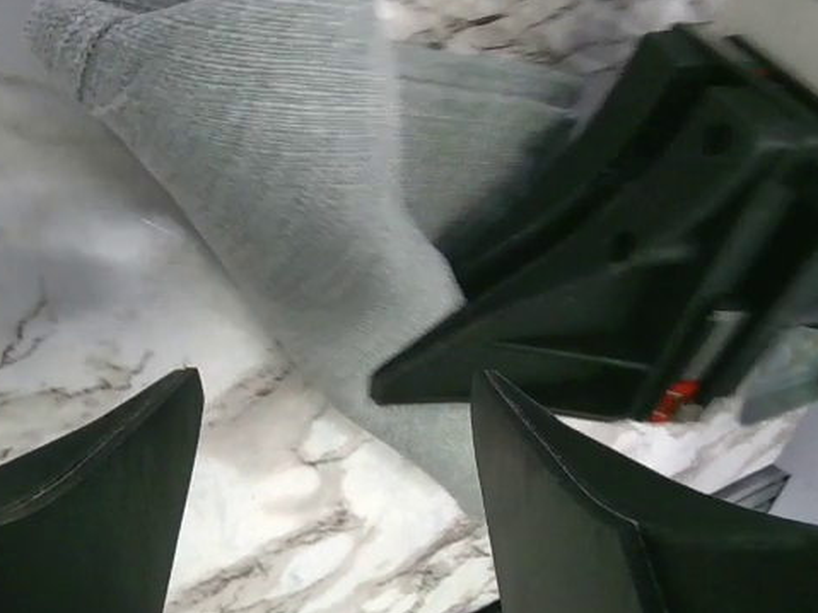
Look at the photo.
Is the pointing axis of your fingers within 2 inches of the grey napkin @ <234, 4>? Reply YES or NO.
NO.

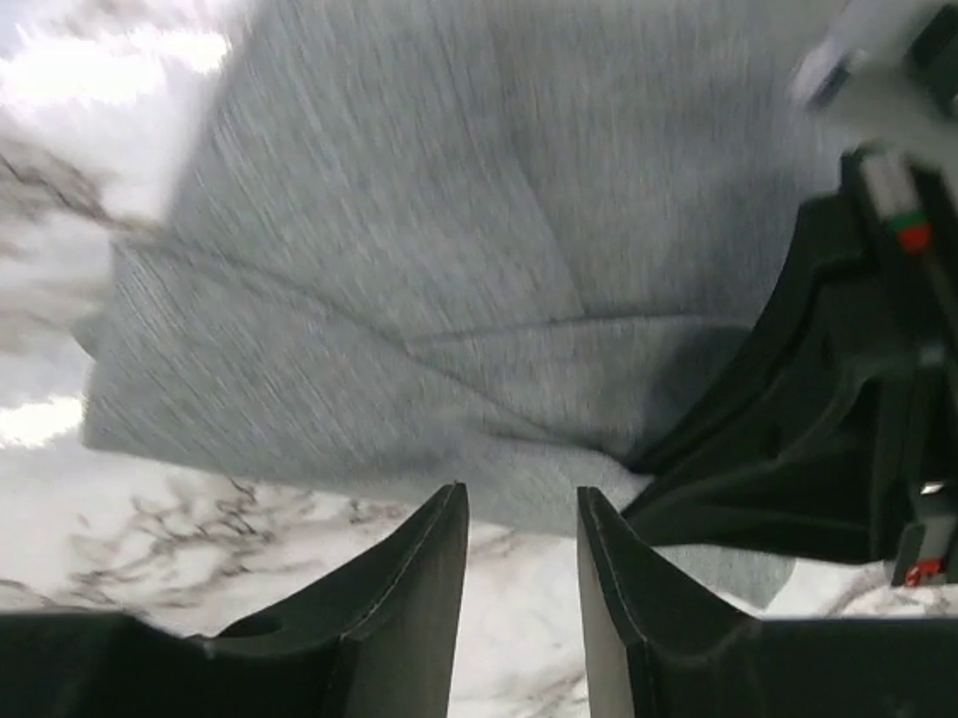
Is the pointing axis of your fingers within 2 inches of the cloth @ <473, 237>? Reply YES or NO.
YES.

